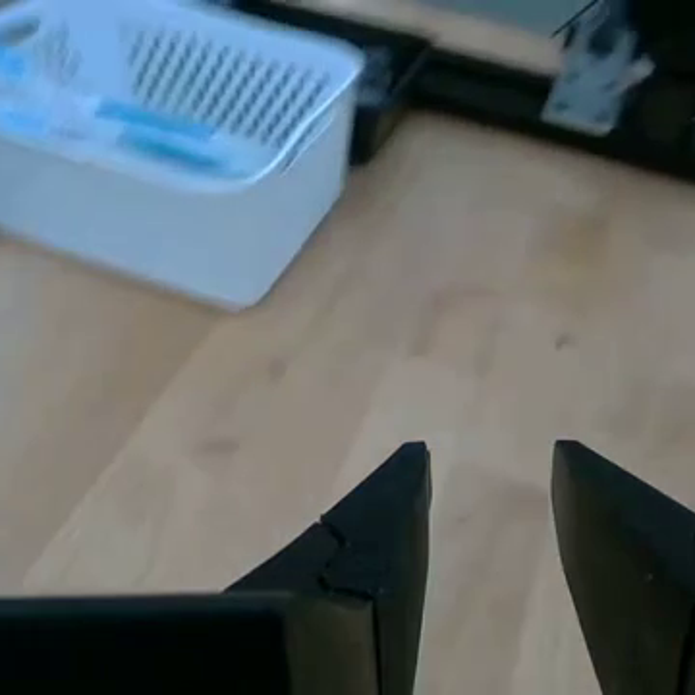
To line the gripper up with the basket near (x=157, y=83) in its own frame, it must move 82 mm up.
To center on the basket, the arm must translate left.
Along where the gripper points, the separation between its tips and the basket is 329 mm.
